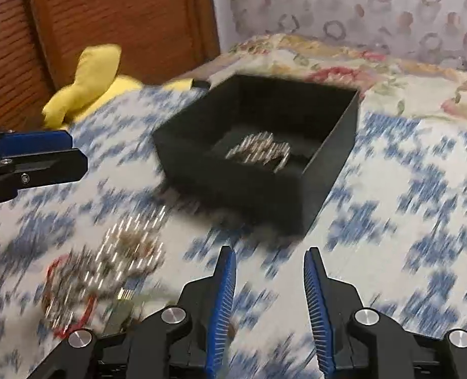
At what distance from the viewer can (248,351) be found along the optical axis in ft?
0.504

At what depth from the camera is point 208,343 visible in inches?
2.81

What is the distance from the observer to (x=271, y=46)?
1.262 meters

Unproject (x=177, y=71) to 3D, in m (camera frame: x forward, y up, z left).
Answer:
(1.249, 0.499, 0.249)

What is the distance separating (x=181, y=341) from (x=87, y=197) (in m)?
0.248

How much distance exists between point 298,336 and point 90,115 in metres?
0.427

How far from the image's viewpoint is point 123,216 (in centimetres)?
25.3

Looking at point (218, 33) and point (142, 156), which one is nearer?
point (142, 156)

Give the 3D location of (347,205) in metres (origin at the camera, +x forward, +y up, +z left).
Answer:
(0.220, -0.012, -0.084)

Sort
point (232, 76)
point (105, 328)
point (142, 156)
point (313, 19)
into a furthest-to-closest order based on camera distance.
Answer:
point (313, 19) → point (142, 156) → point (232, 76) → point (105, 328)

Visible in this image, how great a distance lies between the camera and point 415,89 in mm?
927

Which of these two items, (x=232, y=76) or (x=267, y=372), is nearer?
(x=267, y=372)

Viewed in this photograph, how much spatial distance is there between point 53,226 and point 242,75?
235mm

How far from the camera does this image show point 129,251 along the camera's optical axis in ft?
0.675

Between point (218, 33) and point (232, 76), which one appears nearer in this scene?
point (232, 76)

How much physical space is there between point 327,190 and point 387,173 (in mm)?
60

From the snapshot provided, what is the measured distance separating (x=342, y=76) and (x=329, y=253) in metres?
1.031

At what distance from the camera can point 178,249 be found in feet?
0.714

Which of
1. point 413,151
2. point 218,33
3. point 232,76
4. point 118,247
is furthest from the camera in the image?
point 218,33

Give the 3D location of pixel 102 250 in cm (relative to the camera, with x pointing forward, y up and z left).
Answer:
(20.9, -4.4, 9.5)

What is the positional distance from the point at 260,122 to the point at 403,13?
6.069 ft

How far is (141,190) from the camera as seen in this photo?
10.85 inches

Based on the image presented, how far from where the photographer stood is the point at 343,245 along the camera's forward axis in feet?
0.636
